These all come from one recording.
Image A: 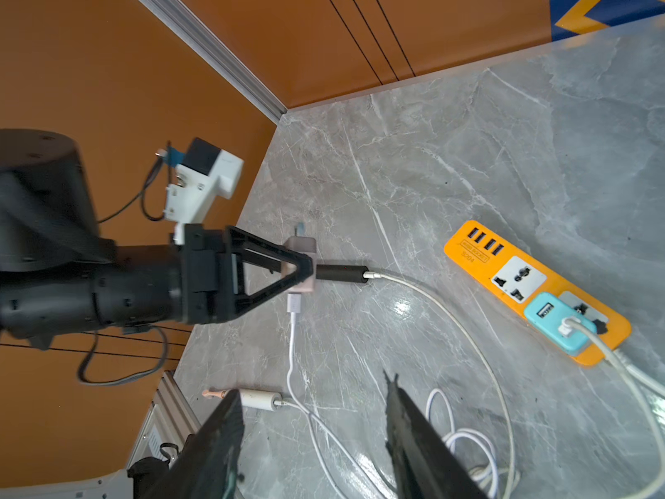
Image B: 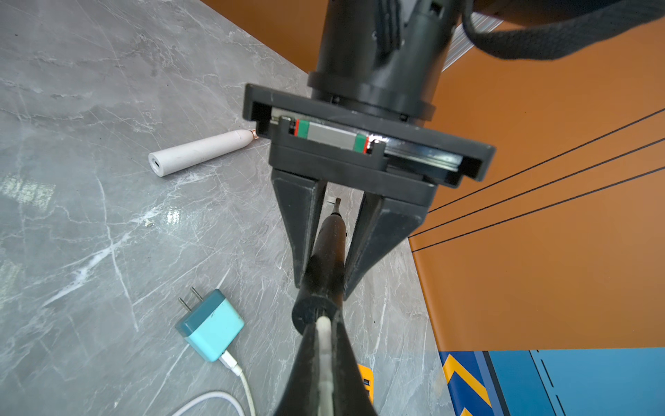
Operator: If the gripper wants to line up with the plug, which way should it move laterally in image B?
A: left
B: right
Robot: A
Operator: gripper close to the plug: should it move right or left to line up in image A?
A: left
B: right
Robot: B
